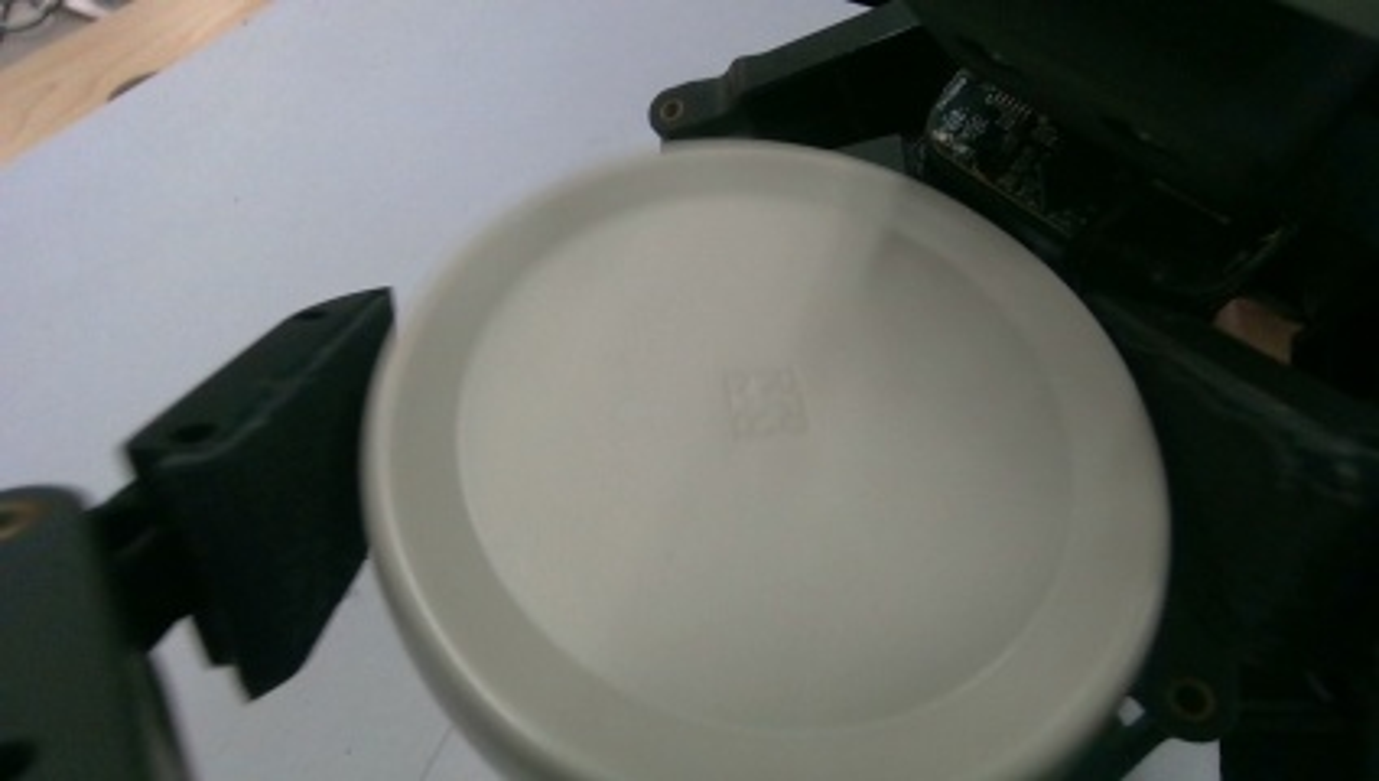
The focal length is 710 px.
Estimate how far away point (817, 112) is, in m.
0.126
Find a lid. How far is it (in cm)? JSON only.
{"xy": [765, 453], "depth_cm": 7.2}
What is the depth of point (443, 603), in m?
0.061
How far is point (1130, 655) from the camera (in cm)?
6.2
